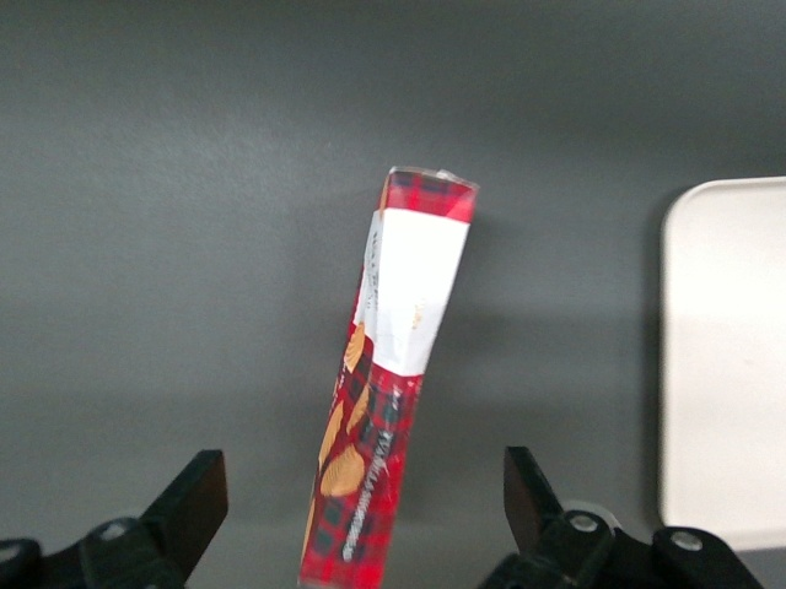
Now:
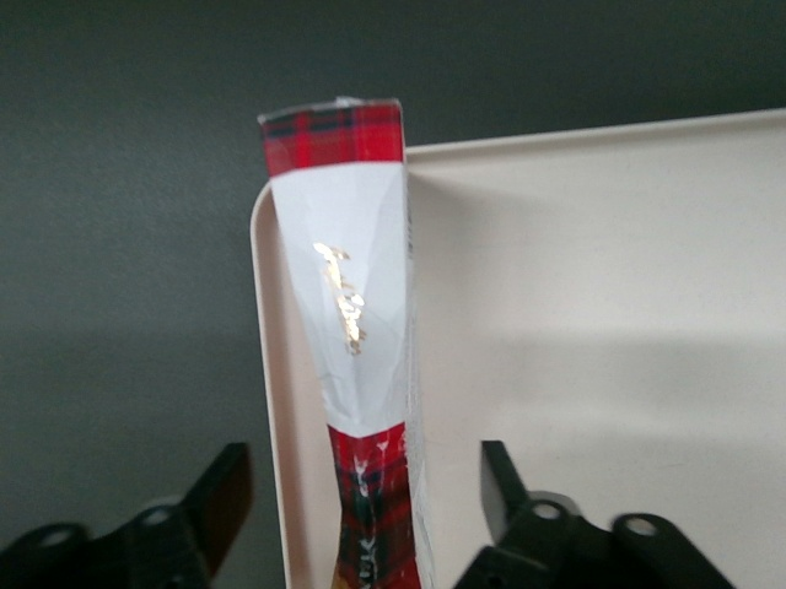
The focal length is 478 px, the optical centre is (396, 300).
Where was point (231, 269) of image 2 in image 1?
[629, 258]
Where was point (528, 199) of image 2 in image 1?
out of view
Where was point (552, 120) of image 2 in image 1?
out of view
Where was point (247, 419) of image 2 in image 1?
[630, 367]
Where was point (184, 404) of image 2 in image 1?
[585, 357]
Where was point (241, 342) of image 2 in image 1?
[631, 312]
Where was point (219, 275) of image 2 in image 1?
[619, 262]
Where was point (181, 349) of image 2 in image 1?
[586, 316]
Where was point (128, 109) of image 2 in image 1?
[561, 133]
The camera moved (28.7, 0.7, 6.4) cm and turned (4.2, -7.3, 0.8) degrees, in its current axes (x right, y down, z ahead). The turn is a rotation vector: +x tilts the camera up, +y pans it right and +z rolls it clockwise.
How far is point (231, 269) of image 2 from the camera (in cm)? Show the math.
In image 1: (629, 258)
Lens distortion: small
Corrected for the turn = (629, 258) rotated by (-4.2, 7.3, -0.8) degrees = (708, 287)
Shift in x = 708 − 231 = 477 px
Pixels from centre = 708 − 396 = 312 px
Depth = (focal length × move right − pixels from centre × move ahead) ÷ shift = (478 × 28.7 − 312 × 6.4) ÷ 477 = (13718.6 − 1996.8) ÷ 477 = 11721.8 ÷ 477 = 24.6 cm
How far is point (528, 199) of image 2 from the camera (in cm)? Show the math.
In image 1: out of view, so can't triangulate
Estimated depth ≈ 23.1 cm
